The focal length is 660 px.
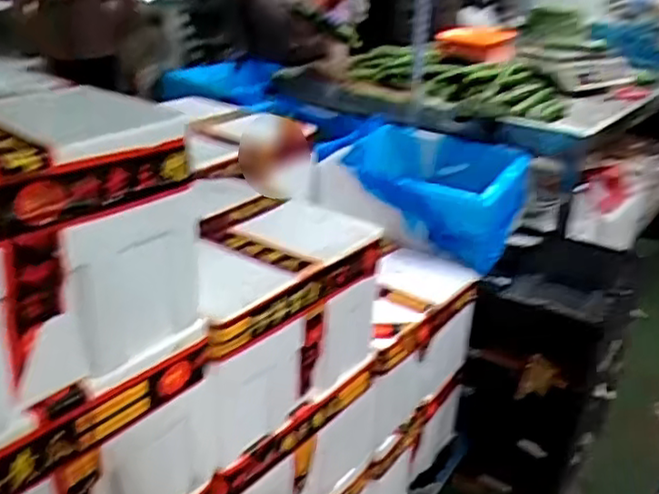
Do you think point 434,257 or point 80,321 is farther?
point 434,257

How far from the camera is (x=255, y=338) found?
33.36 inches

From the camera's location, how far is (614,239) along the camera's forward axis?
6.553 ft

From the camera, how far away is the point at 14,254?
0.558 m

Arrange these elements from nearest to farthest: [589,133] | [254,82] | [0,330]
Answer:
[0,330]
[589,133]
[254,82]

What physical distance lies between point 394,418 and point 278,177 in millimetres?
601

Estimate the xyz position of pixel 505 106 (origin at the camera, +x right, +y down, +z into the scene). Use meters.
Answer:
(0.439, -0.350, 1.633)

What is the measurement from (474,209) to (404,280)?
23.0 cm

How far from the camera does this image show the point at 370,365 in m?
1.154

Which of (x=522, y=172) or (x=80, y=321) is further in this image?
(x=522, y=172)

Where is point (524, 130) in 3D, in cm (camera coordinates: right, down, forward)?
(48.0, -28.7, 160.9)

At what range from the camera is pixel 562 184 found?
6.876 ft

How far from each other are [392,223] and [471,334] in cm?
31.1

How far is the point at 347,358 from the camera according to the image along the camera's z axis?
1288 mm

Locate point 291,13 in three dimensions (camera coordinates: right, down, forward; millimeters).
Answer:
(-114, -699, 1979)

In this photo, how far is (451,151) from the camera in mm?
1679

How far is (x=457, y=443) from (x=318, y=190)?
0.705m

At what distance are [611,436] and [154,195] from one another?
1.708m

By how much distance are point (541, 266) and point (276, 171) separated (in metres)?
0.640

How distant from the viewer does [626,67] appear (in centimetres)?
196.5

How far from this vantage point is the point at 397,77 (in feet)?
6.013

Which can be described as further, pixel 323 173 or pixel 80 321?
pixel 323 173

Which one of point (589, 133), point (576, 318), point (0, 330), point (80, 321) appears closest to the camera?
point (0, 330)
